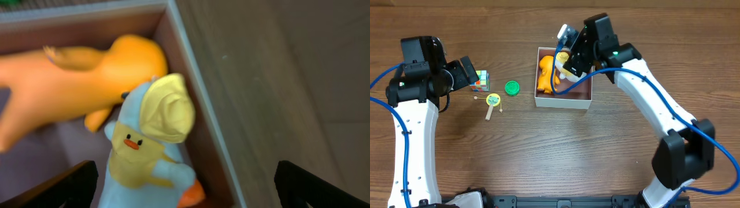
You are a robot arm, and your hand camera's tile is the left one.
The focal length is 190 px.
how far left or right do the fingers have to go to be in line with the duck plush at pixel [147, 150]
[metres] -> 0.030 metres left to line up with the duck plush at pixel [147, 150].
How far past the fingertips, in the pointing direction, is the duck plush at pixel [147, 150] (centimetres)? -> Roughly 5.4 centimetres.
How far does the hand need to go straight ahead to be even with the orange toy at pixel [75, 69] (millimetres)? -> 68 millimetres more.
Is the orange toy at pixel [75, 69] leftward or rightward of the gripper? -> I'm going with left.
